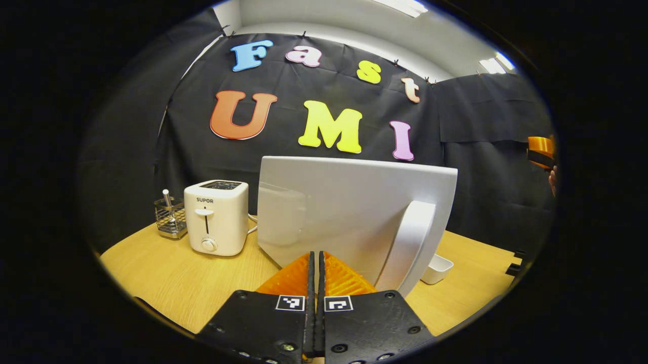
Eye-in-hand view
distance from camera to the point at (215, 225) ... 25 centimeters
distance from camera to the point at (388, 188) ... 13 centimeters
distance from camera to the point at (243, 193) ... 35 centimeters
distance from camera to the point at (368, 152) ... 84 centimeters
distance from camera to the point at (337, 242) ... 16 centimeters
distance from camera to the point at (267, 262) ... 29 centimeters
